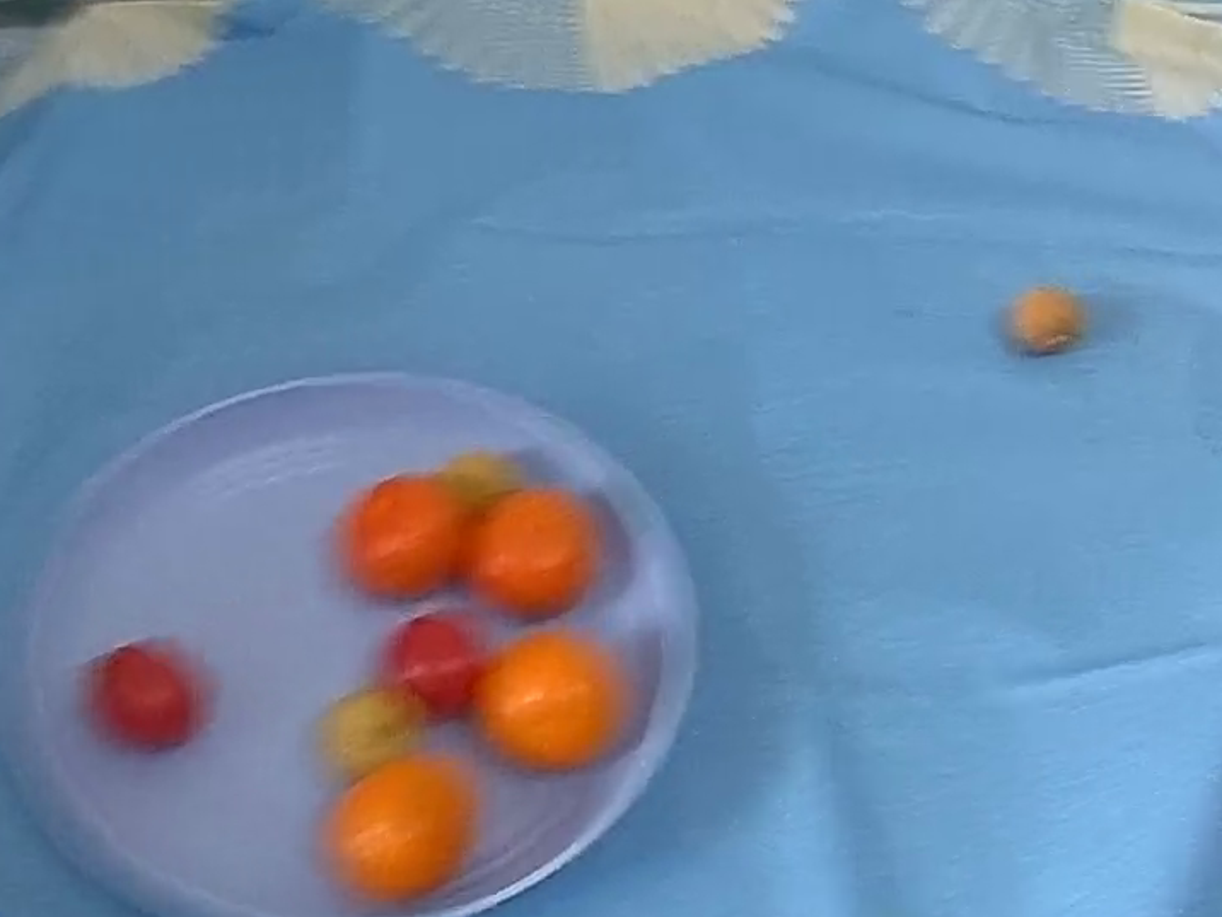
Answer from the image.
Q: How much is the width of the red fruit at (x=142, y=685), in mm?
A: about 34 millimetres
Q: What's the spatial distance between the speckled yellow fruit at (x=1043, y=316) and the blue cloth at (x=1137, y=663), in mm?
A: about 149 millimetres
